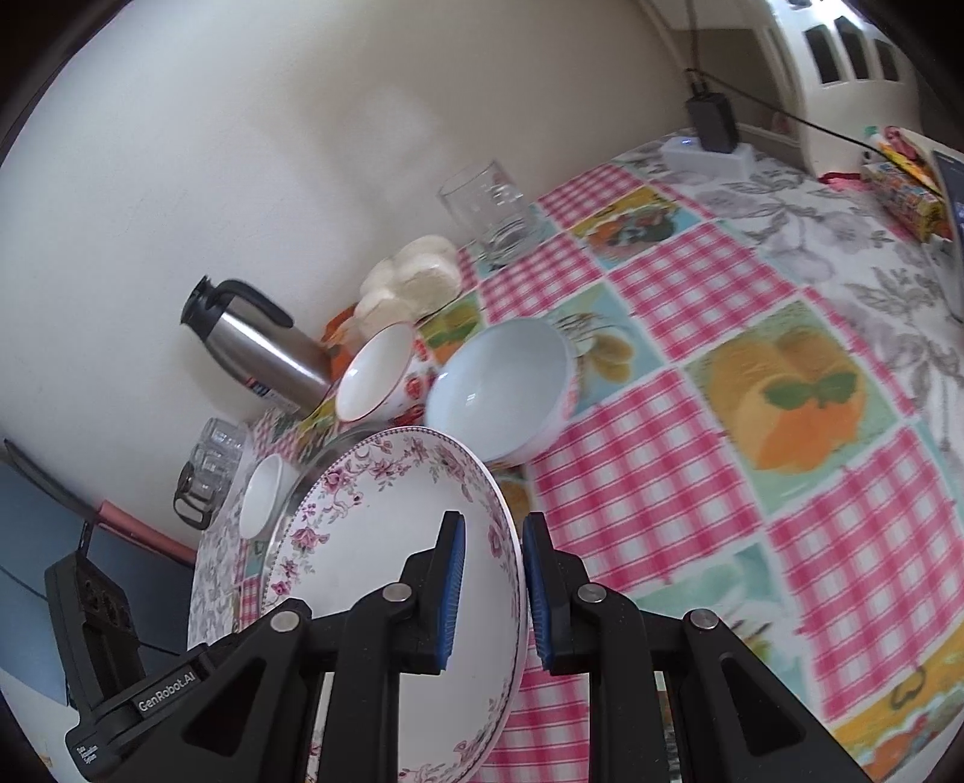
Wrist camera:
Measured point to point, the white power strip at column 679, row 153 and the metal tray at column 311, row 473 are 54.1 cm apart.
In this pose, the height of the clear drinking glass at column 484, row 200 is 11.2 cm.
